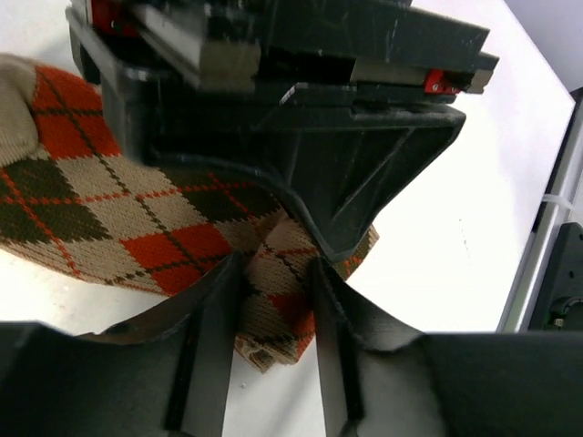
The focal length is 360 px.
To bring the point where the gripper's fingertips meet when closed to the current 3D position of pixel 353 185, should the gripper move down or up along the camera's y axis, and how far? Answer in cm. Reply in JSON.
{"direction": "up", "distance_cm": 2.9}

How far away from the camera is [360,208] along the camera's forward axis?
0.131 m

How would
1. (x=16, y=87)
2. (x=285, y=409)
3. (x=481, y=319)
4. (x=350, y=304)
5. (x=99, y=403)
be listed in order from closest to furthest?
(x=99, y=403), (x=350, y=304), (x=16, y=87), (x=285, y=409), (x=481, y=319)

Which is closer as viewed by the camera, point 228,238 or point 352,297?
point 352,297

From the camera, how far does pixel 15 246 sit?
122 millimetres

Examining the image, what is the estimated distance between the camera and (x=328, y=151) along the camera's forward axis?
9.8 centimetres

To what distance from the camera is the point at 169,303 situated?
0.306 ft

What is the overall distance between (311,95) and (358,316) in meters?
0.051

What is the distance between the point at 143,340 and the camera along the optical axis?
2.49 inches

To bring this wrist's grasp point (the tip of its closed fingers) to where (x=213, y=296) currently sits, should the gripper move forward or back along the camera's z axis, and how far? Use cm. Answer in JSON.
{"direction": "back", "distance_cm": 5.1}

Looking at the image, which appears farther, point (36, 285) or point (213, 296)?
point (36, 285)

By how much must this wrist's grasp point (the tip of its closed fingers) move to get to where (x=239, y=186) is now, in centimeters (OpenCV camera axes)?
(-1.7, -3.4, 1.4)

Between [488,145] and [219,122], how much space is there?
28.1 cm

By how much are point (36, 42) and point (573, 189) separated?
1.346 feet

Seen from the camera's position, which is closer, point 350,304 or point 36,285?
point 350,304

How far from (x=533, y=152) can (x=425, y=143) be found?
10.26 inches

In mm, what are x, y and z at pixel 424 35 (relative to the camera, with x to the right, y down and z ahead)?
(27, -38, 72)

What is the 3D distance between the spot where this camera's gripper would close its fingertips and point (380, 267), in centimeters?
8.4

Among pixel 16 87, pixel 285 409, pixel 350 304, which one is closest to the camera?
pixel 350 304

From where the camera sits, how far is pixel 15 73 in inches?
5.15

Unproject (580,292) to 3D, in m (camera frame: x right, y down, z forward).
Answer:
(0.231, 0.057, 0.280)

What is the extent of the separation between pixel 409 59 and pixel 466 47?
19 mm

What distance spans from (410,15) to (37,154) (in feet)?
0.436

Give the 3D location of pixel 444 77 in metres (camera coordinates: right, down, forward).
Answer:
(0.042, -0.039, 0.097)

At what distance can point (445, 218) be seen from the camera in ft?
0.794

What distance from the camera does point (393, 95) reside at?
8.8 cm

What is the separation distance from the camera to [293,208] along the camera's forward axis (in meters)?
0.105
